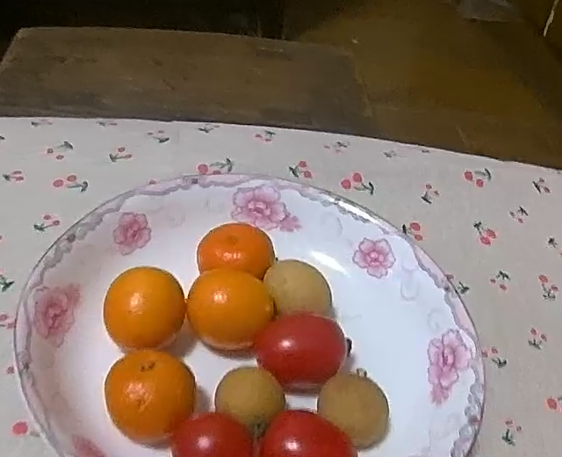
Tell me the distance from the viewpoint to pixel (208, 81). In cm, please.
I'd estimate 47.7 centimeters.

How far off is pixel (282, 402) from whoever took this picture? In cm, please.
Its depth is about 24.1 centimeters.

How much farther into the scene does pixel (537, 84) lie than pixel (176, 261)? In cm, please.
Roughly 84.9 centimeters.

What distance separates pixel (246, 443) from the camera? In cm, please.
22.4 centimeters from the camera.

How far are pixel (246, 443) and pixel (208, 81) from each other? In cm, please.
Approximately 31.6 centimeters.

